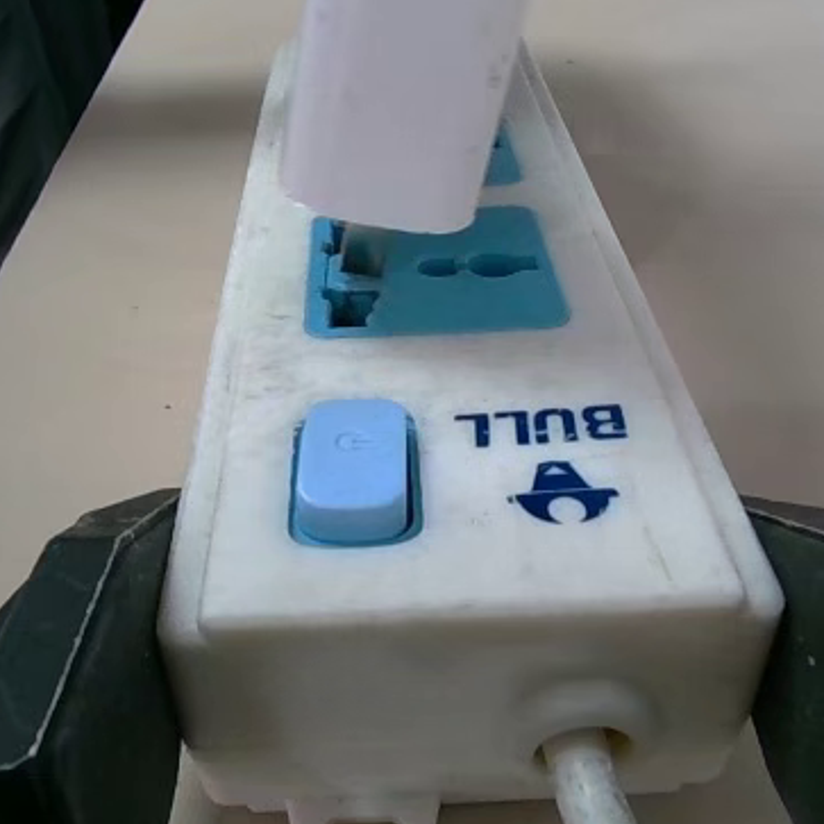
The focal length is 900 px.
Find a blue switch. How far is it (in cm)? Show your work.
Location: (355, 471)
Edge pixels: (293, 473), (416, 473)
Size in the image = 416 - 293 = 123 px
Real size ~ 1.1 cm
Depth = focal length * real size / size in the image = 900 * 1.1 / 123 = 8.0 cm
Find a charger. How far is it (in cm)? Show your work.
Location: (407, 53)
Edge pixels: (298, 37), (514, 66)
Size in the image = sqrt((514 - 298)**2 + (66 - 37)**2) = 218 px
Real size ~ 2.1 cm
Depth = focal length * real size / size in the image = 900 * 2.1 / 218 = 8.7 cm
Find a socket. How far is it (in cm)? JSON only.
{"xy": [439, 273], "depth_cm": 11.7}
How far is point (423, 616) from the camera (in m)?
0.075
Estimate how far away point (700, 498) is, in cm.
8.3
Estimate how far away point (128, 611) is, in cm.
7.2
